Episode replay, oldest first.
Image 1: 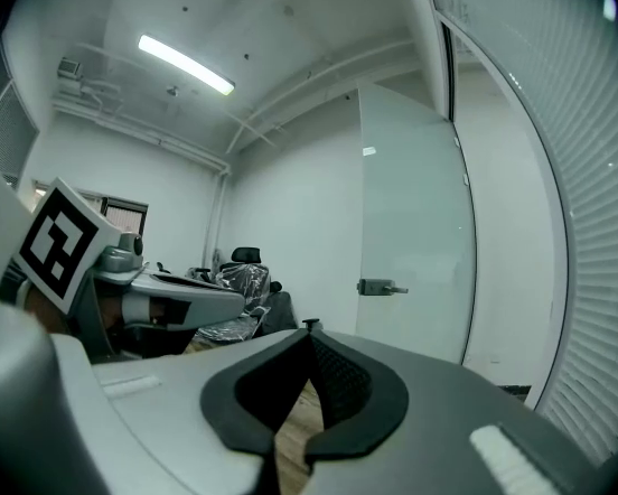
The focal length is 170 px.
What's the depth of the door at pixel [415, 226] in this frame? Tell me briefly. 2.4 feet.
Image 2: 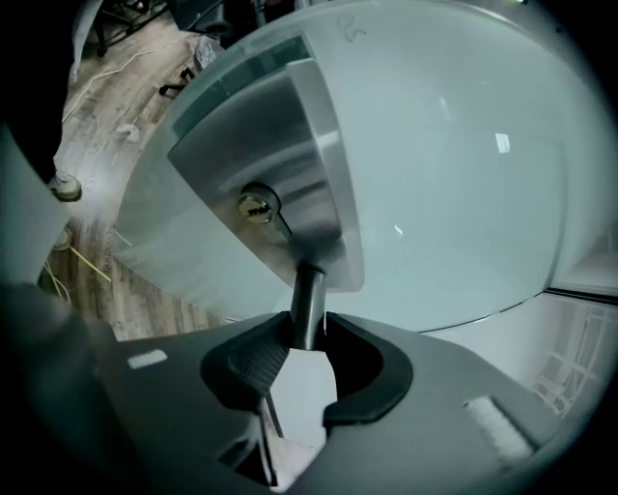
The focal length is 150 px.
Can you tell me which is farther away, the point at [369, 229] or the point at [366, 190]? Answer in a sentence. The point at [369, 229] is more distant.
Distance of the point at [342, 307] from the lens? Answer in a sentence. I'd estimate 1.6 feet.
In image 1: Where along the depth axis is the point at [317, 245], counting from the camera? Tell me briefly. About 5.9 feet from the camera.
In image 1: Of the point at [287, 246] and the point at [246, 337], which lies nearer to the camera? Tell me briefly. Going with the point at [246, 337].
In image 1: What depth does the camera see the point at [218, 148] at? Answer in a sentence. That's 8.5 feet.
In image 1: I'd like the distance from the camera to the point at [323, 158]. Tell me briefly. Depth: 6.2 feet.
